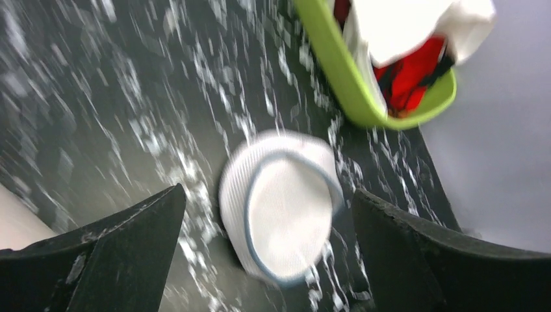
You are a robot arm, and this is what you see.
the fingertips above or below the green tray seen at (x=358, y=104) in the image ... Below
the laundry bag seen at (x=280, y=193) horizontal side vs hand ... Right
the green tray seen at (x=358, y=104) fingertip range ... 35 cm
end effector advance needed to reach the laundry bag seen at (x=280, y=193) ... 11 cm
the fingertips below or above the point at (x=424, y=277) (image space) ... Above
